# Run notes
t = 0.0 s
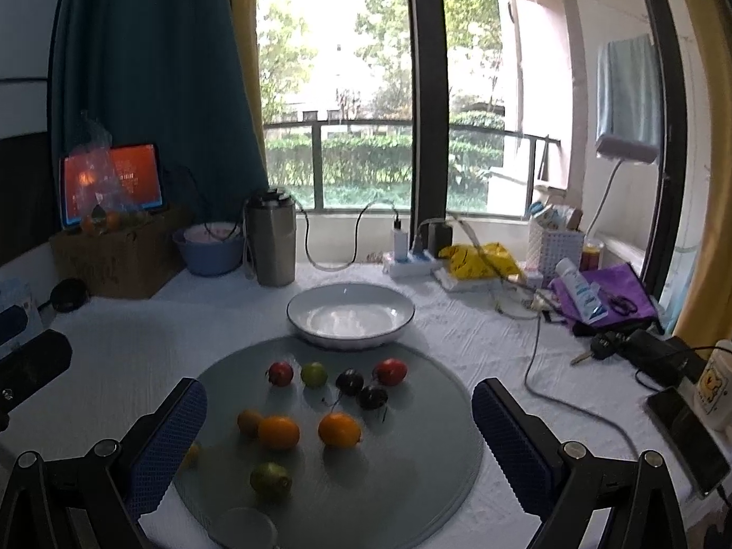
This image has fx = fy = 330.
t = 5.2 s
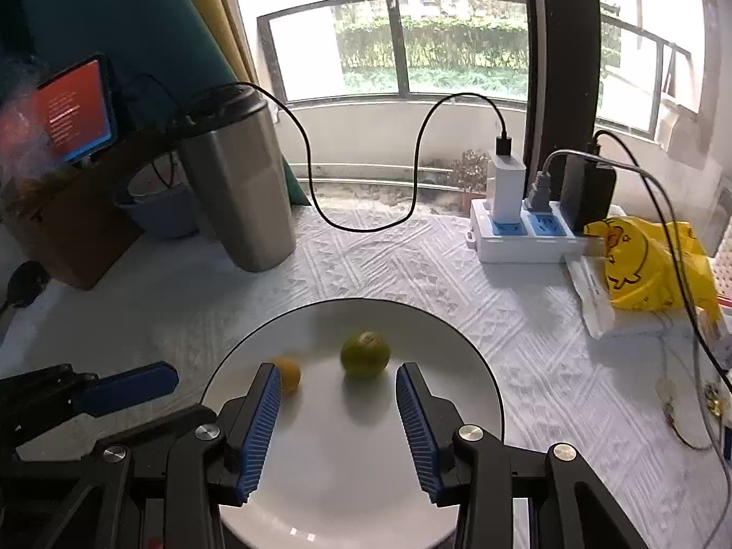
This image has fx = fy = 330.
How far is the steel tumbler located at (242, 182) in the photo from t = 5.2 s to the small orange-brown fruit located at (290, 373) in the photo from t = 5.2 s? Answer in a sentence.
In the real scene, the steel tumbler located at (242, 182) in the photo from t = 5.2 s and the small orange-brown fruit located at (290, 373) in the photo from t = 5.2 s are separated by 15.4cm, point to point.
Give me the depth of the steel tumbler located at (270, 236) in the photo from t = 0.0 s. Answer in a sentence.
The camera's distance to the steel tumbler located at (270, 236) in the photo from t = 0.0 s comes out to 55.0cm.
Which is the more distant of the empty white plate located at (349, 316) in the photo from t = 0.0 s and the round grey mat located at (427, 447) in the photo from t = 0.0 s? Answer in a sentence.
Measured from the camera, the farther of the empty white plate located at (349, 316) in the photo from t = 0.0 s and the round grey mat located at (427, 447) in the photo from t = 0.0 s is the empty white plate.
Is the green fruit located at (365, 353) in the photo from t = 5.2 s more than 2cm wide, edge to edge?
yes
